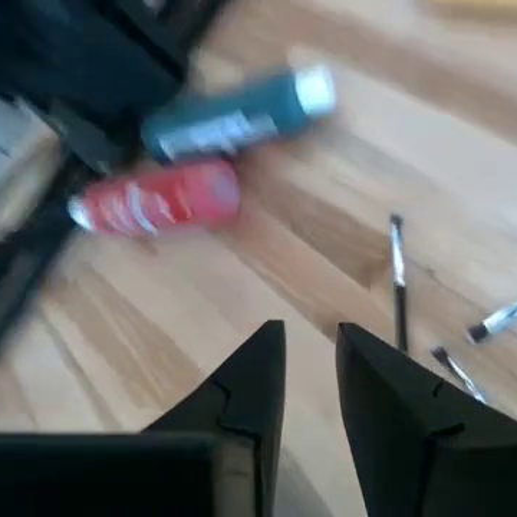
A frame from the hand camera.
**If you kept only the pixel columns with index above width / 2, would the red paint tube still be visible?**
no

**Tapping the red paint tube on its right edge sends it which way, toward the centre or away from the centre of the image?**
away from the centre

